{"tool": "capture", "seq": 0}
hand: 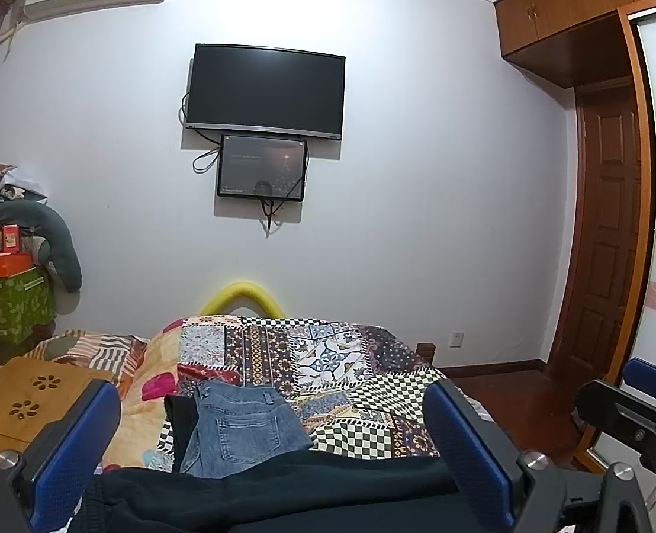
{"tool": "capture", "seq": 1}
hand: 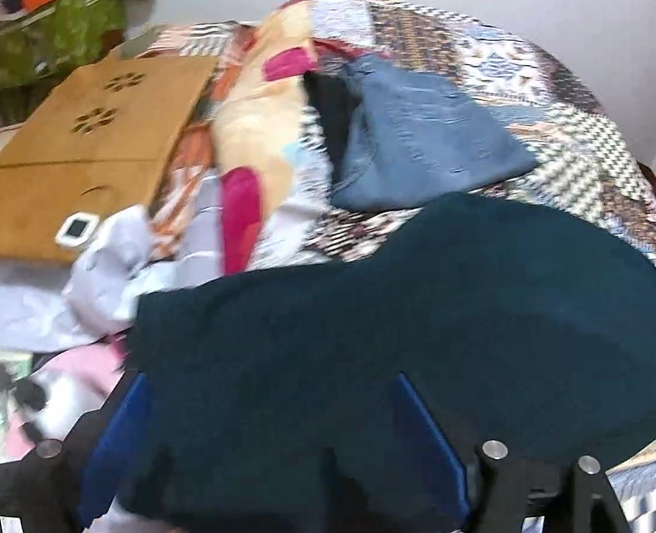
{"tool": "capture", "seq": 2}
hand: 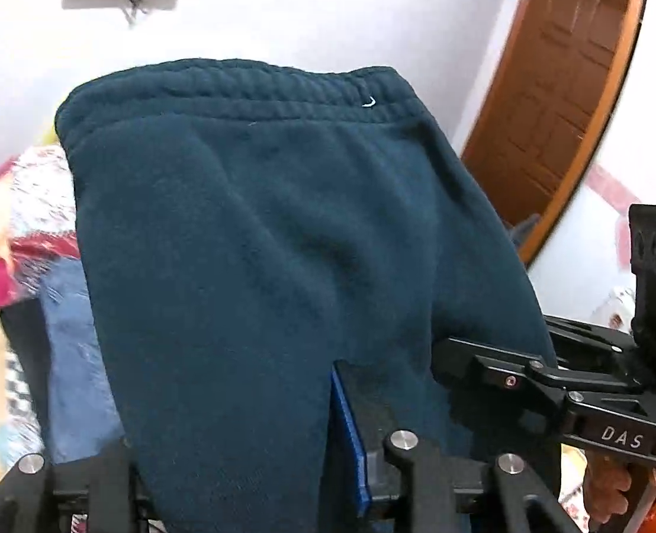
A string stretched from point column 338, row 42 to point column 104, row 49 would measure 97 cm.
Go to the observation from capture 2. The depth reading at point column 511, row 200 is 200 cm.
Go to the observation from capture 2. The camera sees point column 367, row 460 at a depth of 8 cm.
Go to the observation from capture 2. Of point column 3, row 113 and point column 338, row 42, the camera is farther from point column 338, row 42.
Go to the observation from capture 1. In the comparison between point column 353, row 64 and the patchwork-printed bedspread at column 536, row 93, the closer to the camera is point column 353, row 64.
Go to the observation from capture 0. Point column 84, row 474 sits 7 cm from the camera.
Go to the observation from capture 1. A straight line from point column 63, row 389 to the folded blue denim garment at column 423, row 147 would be 46 cm long.
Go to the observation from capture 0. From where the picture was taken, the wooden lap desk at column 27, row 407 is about 55 cm away.
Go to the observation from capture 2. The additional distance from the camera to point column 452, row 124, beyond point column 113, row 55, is 121 cm.
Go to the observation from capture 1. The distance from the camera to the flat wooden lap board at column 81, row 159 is 40 cm.
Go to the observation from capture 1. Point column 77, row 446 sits 6 cm from the camera.
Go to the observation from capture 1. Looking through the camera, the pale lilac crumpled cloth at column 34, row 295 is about 36 cm away.
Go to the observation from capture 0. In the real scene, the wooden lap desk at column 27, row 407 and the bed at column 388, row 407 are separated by 79 cm, point to point.
